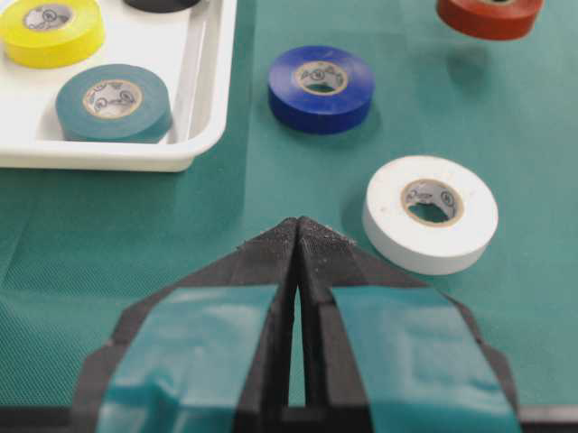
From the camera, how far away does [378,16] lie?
50.3 cm

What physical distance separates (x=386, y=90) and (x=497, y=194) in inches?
4.70

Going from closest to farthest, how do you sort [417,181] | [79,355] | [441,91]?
[79,355]
[417,181]
[441,91]

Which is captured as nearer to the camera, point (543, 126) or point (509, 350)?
point (509, 350)

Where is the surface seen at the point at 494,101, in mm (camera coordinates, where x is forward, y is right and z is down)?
(437, 164, -85)

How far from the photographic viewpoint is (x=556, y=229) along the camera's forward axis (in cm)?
35.8

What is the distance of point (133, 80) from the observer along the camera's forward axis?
1.282 feet

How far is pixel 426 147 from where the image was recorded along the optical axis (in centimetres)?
39.9

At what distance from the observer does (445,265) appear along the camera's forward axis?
1.049 feet

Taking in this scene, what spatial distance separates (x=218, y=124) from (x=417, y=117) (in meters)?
0.16

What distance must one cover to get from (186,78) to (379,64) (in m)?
0.15

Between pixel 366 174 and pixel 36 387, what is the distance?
230mm

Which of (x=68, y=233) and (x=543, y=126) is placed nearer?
(x=68, y=233)

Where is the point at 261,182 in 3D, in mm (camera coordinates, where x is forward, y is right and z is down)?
(369, -11, -19)

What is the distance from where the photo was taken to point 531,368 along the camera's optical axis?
0.30 metres

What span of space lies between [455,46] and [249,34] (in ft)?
0.57

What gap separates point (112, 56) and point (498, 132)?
0.967 ft

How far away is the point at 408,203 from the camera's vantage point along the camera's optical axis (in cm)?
35.3

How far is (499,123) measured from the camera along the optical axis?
0.42m

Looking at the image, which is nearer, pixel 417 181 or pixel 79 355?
pixel 79 355

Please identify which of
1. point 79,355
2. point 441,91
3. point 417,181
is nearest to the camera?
point 79,355

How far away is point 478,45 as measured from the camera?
48.4cm

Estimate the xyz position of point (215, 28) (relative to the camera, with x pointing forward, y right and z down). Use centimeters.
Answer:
(43.3, -4.8, -14.0)
